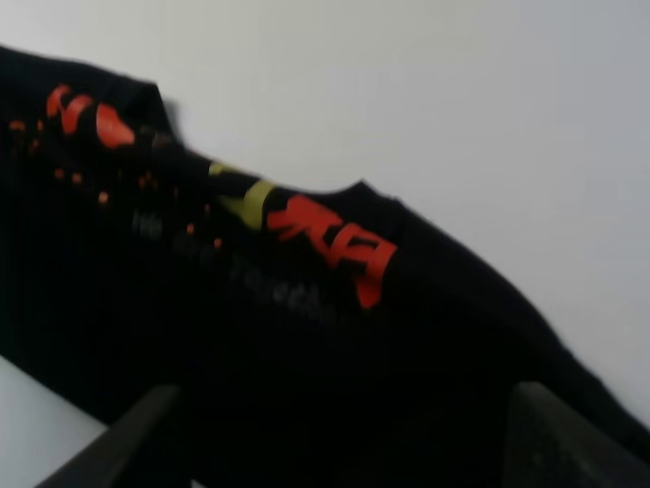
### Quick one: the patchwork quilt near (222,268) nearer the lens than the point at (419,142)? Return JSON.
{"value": null}

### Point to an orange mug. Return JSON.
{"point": null}

